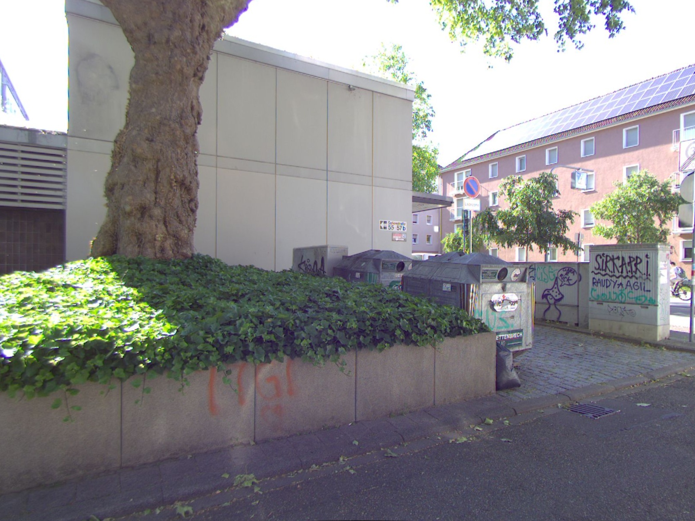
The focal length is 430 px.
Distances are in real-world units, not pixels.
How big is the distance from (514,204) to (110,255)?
1576 centimetres

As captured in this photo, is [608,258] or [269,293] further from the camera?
[608,258]

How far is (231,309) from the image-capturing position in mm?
3893

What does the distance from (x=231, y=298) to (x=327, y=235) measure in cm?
847

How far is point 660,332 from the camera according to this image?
837 cm

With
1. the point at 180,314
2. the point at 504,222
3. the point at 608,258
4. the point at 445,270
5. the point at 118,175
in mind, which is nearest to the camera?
the point at 180,314

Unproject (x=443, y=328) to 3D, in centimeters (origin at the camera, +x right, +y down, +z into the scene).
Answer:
(108, 74, 478)

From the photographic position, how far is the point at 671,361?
667cm

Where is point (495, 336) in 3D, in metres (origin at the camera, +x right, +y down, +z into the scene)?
(2.11, 1.04, 6.00)

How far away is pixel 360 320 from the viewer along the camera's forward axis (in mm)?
4321

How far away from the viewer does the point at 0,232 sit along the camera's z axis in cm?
1025

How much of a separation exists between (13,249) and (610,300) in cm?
1360

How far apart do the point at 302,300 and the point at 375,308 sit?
0.89 meters

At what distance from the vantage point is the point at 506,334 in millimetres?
6079

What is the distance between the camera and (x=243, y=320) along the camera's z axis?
3.81 m

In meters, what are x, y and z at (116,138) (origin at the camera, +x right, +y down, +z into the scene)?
(-3.47, -1.76, 6.57)

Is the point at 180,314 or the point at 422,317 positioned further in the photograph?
the point at 422,317

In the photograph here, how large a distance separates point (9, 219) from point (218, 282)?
7.86 m

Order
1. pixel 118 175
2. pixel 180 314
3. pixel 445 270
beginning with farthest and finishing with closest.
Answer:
1. pixel 118 175
2. pixel 445 270
3. pixel 180 314

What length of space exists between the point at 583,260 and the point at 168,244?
8.77 metres

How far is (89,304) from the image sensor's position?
13.1ft

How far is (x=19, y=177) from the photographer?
35.3ft

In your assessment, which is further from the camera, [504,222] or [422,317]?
[504,222]
